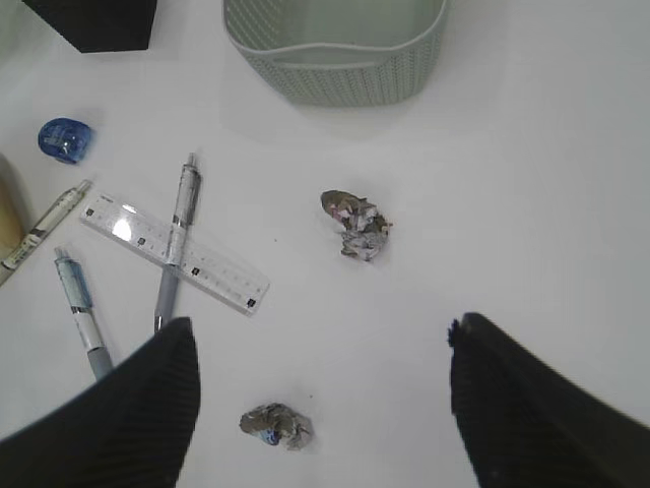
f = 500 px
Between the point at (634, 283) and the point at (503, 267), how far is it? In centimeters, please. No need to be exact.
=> 8 centimeters
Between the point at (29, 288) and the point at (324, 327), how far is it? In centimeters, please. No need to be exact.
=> 25 centimeters
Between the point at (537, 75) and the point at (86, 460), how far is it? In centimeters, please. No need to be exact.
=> 39 centimeters
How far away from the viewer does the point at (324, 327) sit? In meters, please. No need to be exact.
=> 0.36 meters
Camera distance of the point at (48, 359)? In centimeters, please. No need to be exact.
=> 40 centimeters
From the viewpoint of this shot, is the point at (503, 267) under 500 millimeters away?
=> yes
